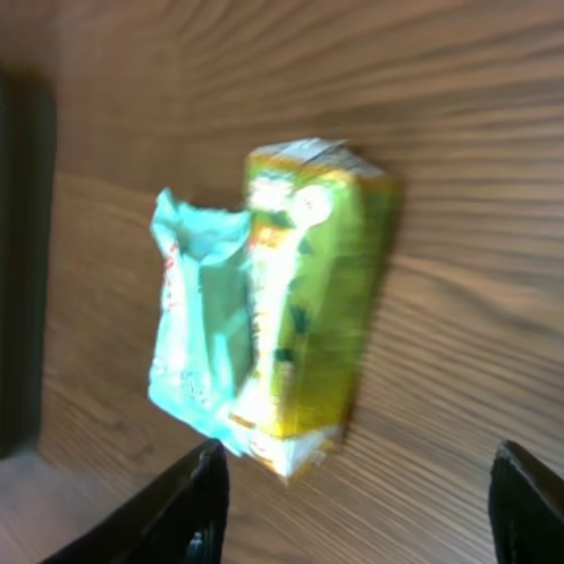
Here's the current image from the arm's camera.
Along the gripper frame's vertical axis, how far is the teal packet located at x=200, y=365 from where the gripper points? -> 7.1 cm down
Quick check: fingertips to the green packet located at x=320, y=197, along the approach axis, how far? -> 11.2 cm
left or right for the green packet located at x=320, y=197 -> Left
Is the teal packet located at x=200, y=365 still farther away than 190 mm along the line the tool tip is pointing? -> No
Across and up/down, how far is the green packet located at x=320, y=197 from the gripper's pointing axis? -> 1.4 cm to the left, then 2.2 cm up
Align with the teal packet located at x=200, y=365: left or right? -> Left
